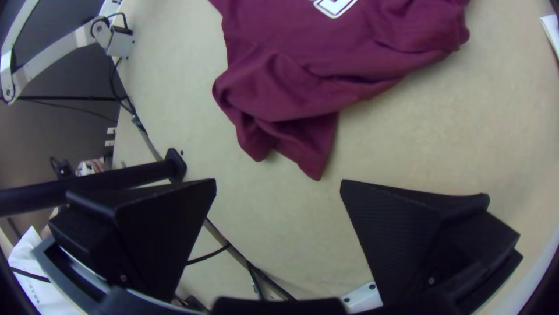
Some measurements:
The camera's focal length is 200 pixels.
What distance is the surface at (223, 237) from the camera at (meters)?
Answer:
0.245
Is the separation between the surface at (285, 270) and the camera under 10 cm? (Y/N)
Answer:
N
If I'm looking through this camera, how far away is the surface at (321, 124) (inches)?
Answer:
6.9
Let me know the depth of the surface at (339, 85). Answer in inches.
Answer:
5.9
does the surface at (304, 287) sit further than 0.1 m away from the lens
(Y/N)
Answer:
Y
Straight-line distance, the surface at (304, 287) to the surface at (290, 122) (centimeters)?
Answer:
21.0
